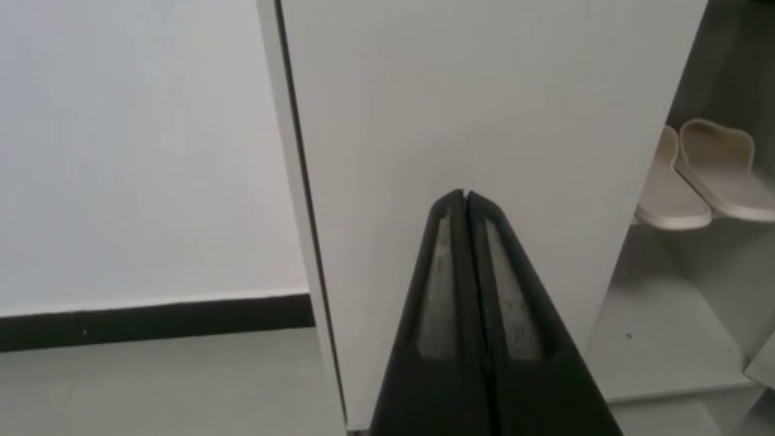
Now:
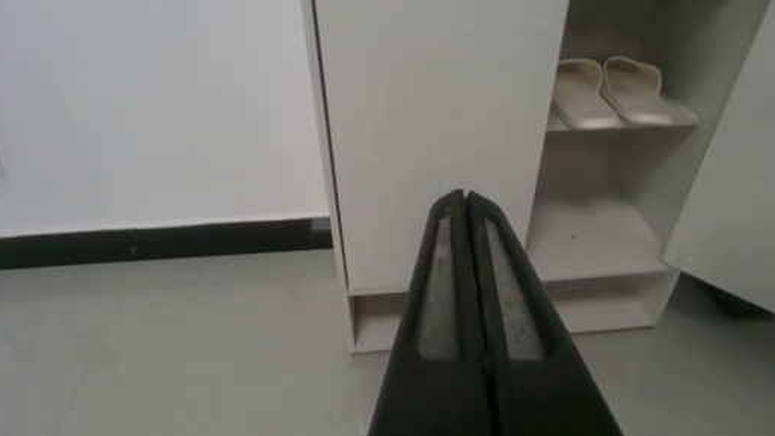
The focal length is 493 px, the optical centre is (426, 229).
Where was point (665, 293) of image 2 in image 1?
[744, 408]
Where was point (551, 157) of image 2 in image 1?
hidden
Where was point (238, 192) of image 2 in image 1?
[212, 267]
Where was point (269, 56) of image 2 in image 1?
[244, 110]
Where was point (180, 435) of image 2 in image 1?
out of view
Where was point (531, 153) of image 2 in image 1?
[600, 270]
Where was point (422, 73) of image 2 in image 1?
[456, 178]
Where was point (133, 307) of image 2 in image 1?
[80, 412]
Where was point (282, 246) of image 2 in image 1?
[267, 325]
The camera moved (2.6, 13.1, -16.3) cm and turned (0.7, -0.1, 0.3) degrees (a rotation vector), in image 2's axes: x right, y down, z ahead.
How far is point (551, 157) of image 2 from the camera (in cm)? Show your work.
Match in image 1: hidden, so can't triangulate
Depth by eye: about 92.3 cm
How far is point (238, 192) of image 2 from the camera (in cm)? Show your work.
Match in image 1: (212, 267)
Lens distortion: small
Corrected for the turn = (212, 267) rotated by (-0.7, 0.1, -0.3) degrees = (213, 274)
Parallax in y = 274 - 192 = 82 px
Pixels from centre = 274 - 229 = 45 px
Depth = (focal length * move down - pixels from centre * move ahead) / parallax = (493 * 13.1 - 45 * (-16.3)) / 82 = (6458.3 - (-733.5)) / 82 = 7191.8 / 82 = 87.7 cm
